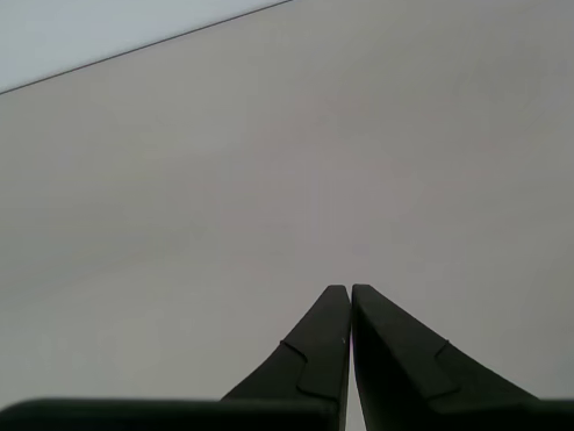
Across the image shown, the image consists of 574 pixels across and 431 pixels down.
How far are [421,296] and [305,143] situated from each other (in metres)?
0.13

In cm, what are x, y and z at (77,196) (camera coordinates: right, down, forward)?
(-14.8, -1.3, 32.7)

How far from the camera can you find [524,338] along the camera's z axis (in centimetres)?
25.9

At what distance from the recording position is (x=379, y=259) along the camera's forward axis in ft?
0.93

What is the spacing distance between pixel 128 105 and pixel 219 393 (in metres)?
0.22

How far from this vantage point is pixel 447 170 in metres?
0.30

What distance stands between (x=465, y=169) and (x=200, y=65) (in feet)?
0.69

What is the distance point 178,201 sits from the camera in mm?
315

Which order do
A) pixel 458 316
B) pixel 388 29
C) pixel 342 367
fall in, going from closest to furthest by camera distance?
pixel 342 367
pixel 458 316
pixel 388 29

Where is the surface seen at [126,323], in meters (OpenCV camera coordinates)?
(-0.101, 0.068, 0.289)

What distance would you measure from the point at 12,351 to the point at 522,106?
1.223 ft

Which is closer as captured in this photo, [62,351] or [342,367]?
[342,367]

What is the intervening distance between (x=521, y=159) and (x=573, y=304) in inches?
3.83

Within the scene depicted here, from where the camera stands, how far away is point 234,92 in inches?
13.42

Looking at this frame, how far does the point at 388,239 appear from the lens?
0.942 feet

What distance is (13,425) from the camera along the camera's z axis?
1.32 inches

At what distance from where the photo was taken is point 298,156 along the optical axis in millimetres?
315

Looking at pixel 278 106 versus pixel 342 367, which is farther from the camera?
pixel 278 106

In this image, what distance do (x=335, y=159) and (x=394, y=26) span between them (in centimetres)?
11.9

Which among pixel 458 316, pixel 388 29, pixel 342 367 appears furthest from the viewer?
pixel 388 29

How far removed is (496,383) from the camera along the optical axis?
59 mm

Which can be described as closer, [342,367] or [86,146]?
[342,367]

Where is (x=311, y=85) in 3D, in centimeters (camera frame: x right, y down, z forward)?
(1.8, -9.5, 33.4)
